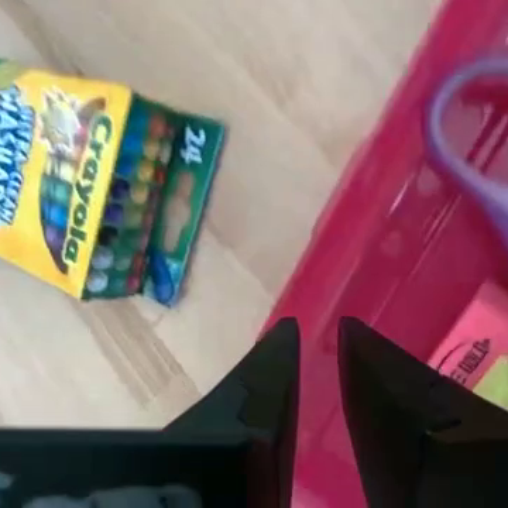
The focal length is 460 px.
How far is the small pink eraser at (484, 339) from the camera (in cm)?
12.5
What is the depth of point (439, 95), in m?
0.122
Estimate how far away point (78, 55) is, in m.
0.184
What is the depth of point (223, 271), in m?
0.167
